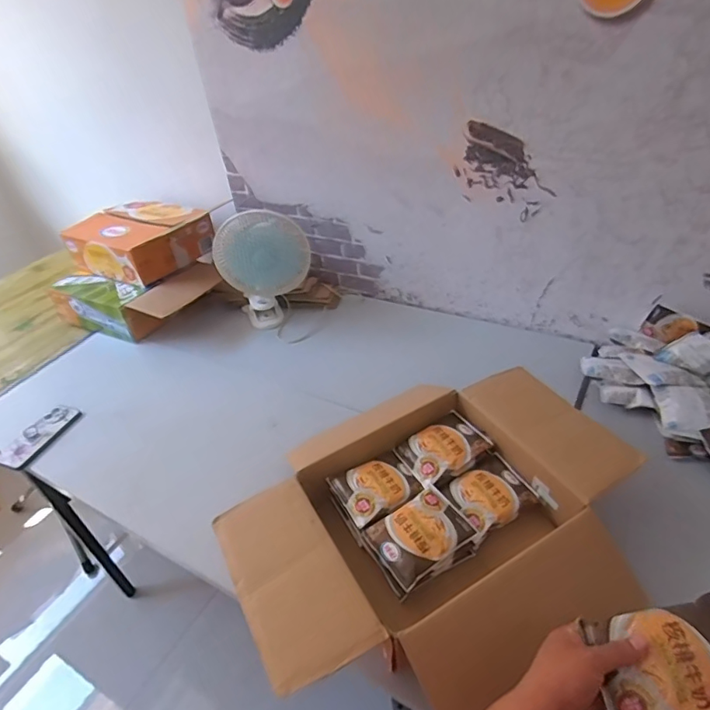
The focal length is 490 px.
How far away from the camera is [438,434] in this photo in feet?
2.646

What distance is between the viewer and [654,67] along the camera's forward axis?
0.758 meters

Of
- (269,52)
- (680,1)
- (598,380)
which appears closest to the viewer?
(680,1)

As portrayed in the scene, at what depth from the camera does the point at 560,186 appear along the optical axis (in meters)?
0.940

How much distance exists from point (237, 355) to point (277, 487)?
1.666 feet

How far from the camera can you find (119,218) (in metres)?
1.360

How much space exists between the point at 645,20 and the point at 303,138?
69.4 centimetres

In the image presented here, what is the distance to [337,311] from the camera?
1278 mm

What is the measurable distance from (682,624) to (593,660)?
9.2cm

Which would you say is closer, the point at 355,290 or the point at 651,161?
the point at 651,161

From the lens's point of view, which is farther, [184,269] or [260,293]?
[184,269]

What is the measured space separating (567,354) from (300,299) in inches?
26.25

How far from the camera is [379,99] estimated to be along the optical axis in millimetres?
1012

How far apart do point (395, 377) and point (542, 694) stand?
865 millimetres

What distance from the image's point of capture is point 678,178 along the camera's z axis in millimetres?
826

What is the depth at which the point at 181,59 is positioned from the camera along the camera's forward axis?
1171 millimetres

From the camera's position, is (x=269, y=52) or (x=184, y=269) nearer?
(x=269, y=52)

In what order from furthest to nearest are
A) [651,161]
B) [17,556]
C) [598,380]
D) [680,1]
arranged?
1. [17,556]
2. [598,380]
3. [651,161]
4. [680,1]

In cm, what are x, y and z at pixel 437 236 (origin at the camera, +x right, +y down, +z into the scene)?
(18.9, -27.1, 112.9)

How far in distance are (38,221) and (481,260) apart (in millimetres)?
1892

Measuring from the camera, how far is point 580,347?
1087 millimetres

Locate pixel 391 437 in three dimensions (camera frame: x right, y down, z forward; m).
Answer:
(0.060, 0.134, 0.800)

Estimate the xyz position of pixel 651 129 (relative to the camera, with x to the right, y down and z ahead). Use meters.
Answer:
(0.482, -0.367, 0.802)
